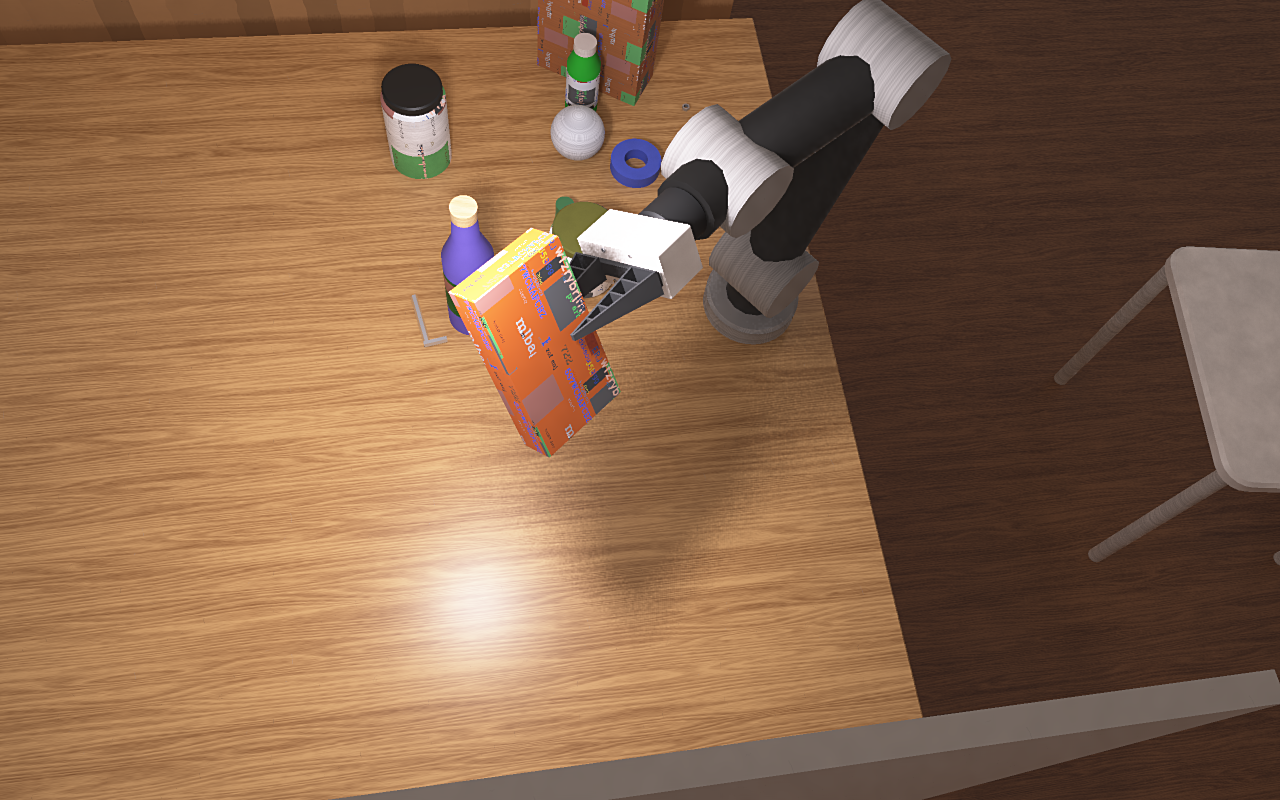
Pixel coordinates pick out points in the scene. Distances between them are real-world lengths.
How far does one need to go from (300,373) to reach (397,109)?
1.123 ft

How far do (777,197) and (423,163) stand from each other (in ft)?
1.734

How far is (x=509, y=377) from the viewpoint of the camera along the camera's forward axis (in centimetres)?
90.9

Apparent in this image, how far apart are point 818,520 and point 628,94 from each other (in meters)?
0.655

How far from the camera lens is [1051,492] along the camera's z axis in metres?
2.114

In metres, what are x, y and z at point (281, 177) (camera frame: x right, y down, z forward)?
(-0.472, -0.293, 1.408)

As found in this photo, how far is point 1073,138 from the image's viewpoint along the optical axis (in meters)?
2.512

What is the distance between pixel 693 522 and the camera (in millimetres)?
1259

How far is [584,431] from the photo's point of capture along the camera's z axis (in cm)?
129.5

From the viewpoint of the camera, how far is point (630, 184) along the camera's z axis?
1.449m

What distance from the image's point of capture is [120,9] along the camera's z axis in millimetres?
1591

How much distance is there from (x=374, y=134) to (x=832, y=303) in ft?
3.673

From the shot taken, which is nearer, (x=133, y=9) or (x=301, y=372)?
(x=301, y=372)

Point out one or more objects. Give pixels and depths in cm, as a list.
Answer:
- bottle (583, 72): 141.6 cm

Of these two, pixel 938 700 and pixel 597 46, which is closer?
pixel 597 46

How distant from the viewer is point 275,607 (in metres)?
1.171

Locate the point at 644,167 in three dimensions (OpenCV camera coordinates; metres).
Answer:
(0.006, -0.315, 1.448)

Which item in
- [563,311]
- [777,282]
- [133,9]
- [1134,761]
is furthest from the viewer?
[1134,761]
